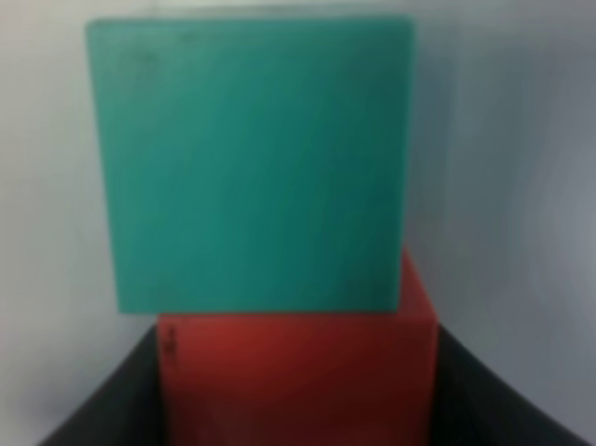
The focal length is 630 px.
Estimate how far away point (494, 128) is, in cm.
11.9
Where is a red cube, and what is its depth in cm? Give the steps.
Pixel: (294, 377)
Endpoints: (159, 348), (436, 348)
Span in pixels = 436 - 159 = 277 px
Real span ≈ 4.1 cm
Distance = focal length · real span / span in pixels = 630 · 4.1 / 277 = 9.3 cm
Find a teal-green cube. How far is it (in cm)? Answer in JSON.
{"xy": [254, 160], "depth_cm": 8.2}
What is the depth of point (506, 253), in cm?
12.8
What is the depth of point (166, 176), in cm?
8.3
